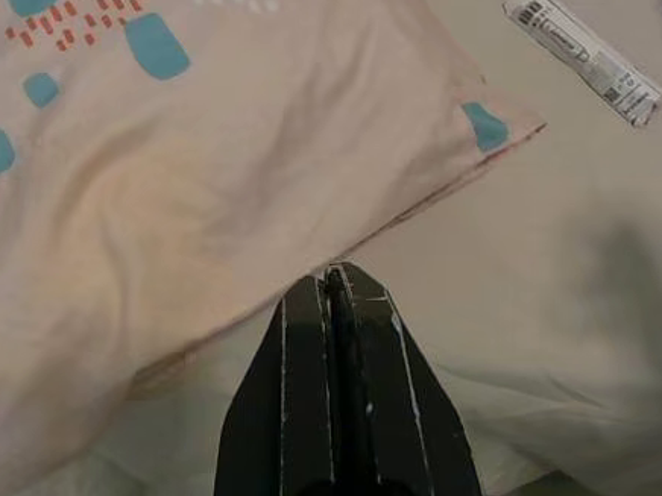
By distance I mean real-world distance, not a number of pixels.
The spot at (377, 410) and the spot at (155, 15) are 0.278 metres apart.
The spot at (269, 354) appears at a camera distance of 0.086 metres.
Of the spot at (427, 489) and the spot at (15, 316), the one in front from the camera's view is the spot at (427, 489).
